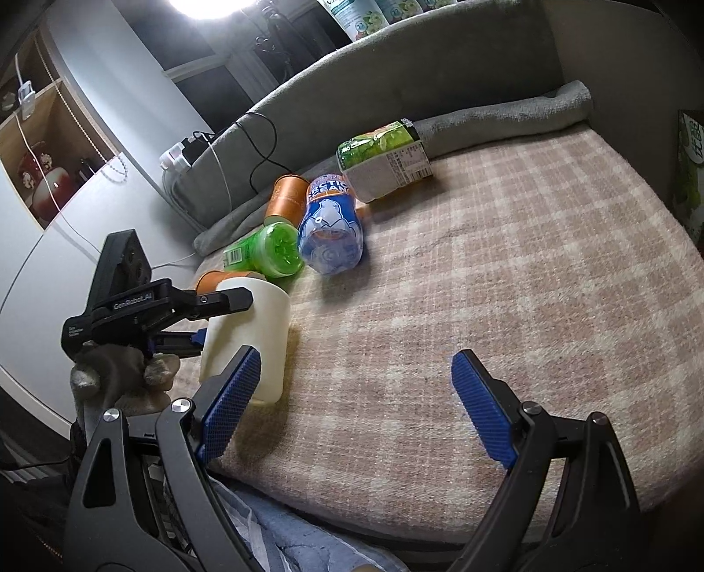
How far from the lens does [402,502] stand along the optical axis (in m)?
0.112

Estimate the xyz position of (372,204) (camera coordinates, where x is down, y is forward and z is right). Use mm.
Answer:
(-93, 335, 23)

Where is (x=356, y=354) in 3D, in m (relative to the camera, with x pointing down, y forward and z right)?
(0.058, 0.201, 0.002)

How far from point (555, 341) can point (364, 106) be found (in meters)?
0.375

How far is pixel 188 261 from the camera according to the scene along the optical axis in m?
0.634

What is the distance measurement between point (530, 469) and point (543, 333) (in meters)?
0.114

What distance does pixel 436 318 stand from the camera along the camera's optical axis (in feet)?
0.604

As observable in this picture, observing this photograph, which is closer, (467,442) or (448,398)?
(467,442)

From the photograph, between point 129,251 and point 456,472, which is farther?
point 129,251

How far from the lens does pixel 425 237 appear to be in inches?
9.69

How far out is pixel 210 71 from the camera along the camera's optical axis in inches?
29.84

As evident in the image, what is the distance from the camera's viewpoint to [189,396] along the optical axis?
27.9 centimetres

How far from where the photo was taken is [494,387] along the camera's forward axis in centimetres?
7.9

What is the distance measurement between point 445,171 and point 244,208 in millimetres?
393

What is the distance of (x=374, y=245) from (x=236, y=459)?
0.252 meters

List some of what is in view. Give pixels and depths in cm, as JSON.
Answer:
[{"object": "white cup", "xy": [251, 335], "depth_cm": 19.3}, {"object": "grey rolled towel", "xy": [506, 119], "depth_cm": 24.8}, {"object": "blanket", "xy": [528, 286], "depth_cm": 15.7}]

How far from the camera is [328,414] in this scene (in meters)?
0.178

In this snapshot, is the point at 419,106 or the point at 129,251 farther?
the point at 419,106
